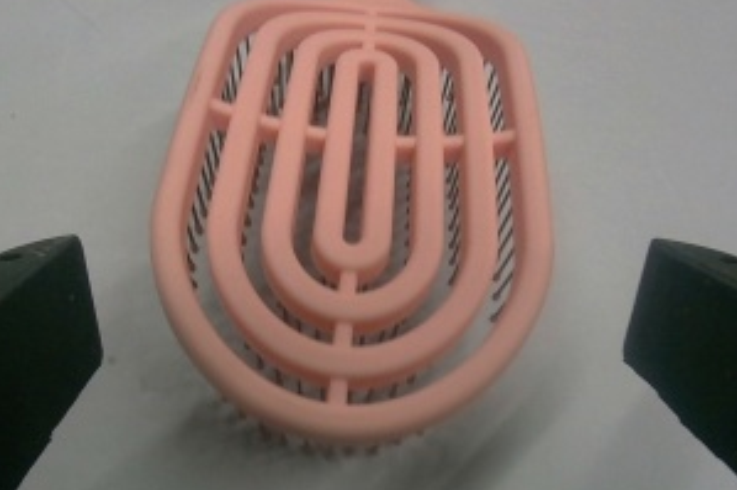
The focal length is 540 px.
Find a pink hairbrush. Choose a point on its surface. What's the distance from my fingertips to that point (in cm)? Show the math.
Where the fingertips would meet: pixel (359, 265), depth ≈ 10.8 cm
Pink hairbrush: pixel (398, 313), depth ≈ 9.7 cm
Ahead = object depth - fingertip depth = 9.7 - 10.8 = -1.1 cm
Right of the fingertips ≈ 0.7 cm
Down from the fingertips ≈ 0.9 cm
Total distance = √(ahead² + right² + down²) = √((-1.1)² + 0.7² + 0.9²) = 1.6 cm
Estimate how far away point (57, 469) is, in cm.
10.8
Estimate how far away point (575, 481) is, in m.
0.115
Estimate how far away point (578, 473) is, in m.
0.116
